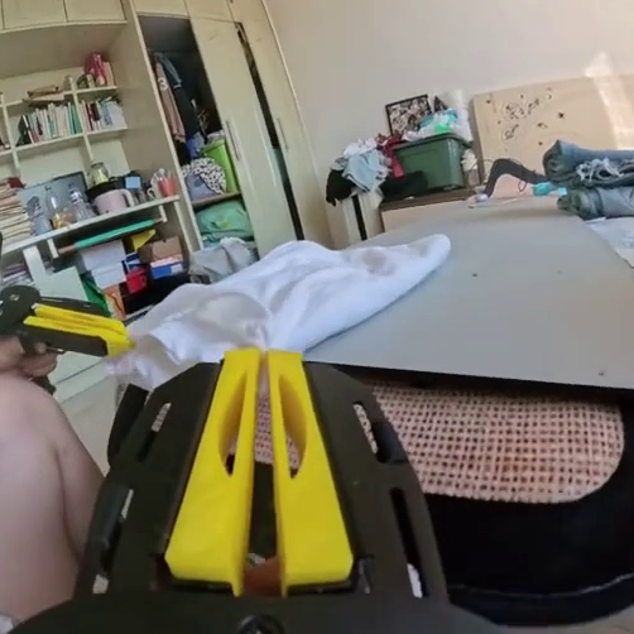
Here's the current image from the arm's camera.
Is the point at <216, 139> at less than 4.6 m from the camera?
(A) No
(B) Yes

B

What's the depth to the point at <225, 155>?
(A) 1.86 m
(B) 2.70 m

B

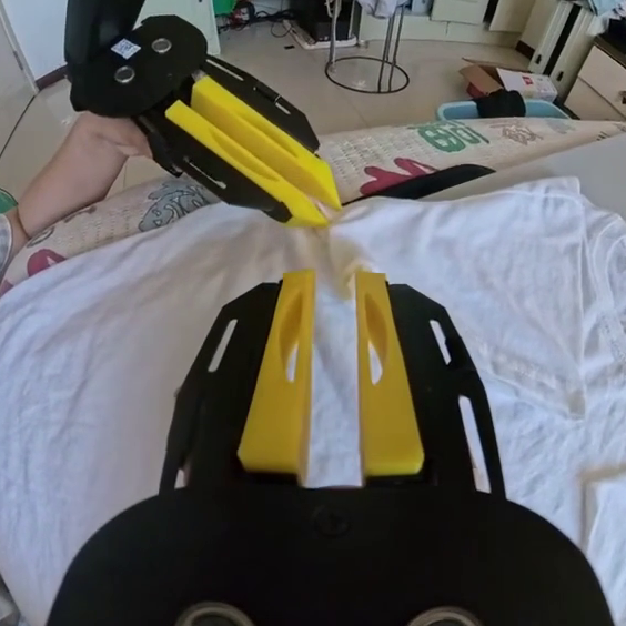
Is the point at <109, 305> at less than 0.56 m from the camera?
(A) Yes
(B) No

A

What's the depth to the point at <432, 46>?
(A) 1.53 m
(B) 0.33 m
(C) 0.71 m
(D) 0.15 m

A

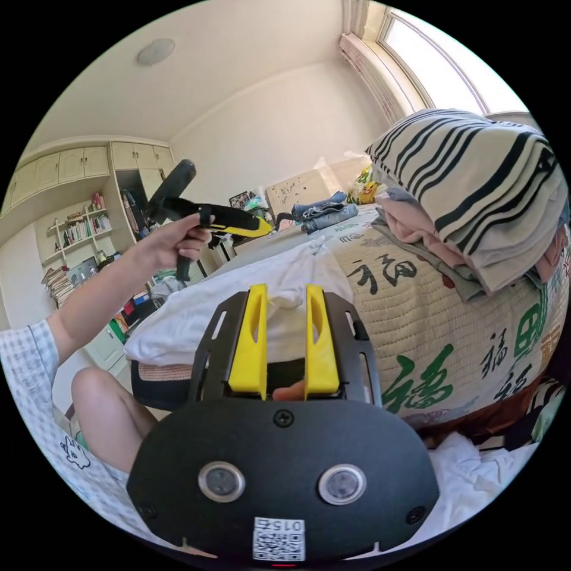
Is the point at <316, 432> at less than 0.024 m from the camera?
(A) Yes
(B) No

B

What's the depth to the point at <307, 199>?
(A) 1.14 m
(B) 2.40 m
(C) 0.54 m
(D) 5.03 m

B

